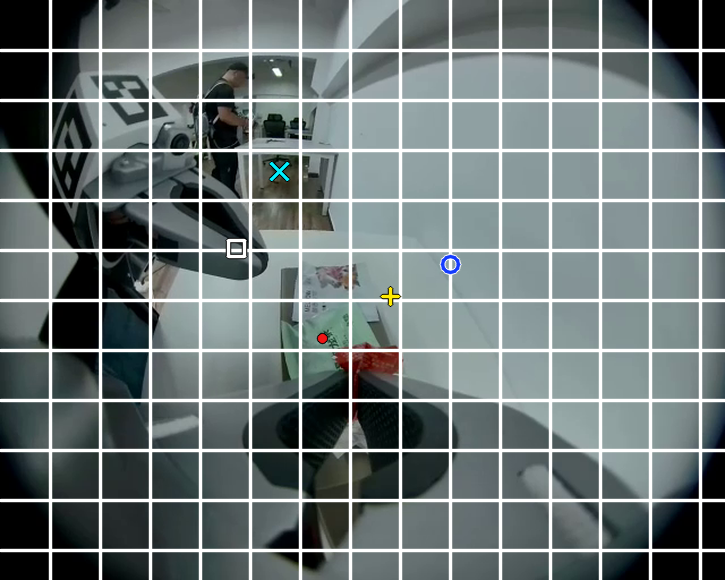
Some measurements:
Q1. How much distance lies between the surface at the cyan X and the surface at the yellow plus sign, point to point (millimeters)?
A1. 3672 millimeters

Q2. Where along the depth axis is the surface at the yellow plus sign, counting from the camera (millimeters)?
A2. 329 millimeters

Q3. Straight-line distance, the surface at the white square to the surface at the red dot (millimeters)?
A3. 109 millimeters

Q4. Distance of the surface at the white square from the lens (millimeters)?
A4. 103 millimeters

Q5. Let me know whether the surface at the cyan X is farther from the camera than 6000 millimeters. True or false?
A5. False

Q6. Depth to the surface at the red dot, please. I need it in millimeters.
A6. 162 millimeters

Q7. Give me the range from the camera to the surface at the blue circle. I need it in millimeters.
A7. 410 millimeters

